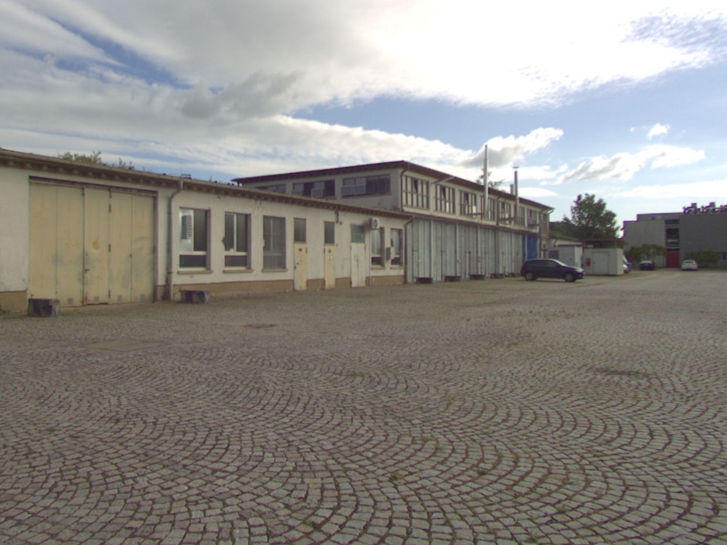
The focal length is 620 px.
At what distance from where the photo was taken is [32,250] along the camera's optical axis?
16100 mm

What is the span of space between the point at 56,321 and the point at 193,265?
8.29m

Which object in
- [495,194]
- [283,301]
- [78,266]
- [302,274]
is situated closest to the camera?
[78,266]

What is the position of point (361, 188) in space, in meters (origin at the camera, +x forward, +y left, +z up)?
(39.25, 0.15, 5.21)

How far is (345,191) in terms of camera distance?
130 feet

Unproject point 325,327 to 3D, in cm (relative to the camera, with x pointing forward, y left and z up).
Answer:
(1418, 88, -120)

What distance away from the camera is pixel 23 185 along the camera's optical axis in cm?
1565

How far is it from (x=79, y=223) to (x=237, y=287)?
761 centimetres

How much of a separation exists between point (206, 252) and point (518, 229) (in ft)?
147

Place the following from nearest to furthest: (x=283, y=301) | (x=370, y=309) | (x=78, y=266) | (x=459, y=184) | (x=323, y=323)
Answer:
(x=323, y=323)
(x=78, y=266)
(x=370, y=309)
(x=283, y=301)
(x=459, y=184)

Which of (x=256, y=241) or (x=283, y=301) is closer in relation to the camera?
(x=283, y=301)

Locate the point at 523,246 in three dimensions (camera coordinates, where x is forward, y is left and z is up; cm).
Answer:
(6501, -1580, 264)

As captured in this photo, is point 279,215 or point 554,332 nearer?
point 554,332

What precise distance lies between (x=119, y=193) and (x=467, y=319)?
11.2 metres

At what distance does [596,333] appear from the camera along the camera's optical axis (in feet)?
42.0

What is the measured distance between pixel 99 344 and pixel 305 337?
3666 mm

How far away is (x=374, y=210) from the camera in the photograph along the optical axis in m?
33.1

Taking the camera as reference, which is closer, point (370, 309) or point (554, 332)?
point (554, 332)

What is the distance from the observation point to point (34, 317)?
48.4 ft

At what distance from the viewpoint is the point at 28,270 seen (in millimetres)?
15969

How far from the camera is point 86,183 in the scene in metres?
17.5

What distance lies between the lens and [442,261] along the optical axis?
44886mm

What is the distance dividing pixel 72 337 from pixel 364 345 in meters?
5.41
